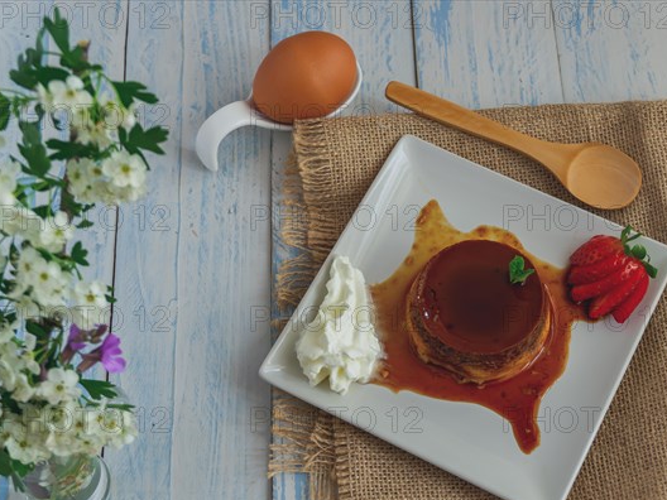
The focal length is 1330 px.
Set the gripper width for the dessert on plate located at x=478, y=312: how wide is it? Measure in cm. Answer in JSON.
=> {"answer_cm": 7}
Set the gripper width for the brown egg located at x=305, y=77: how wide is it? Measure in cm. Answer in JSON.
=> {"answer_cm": 5}
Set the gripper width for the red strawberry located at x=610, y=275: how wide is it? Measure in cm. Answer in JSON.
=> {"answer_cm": 4}
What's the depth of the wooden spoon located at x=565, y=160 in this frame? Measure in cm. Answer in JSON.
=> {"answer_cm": 71}
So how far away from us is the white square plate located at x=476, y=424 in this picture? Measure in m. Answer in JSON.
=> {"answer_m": 0.66}
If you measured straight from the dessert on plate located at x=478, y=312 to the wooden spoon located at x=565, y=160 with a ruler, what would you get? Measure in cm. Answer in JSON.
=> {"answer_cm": 11}
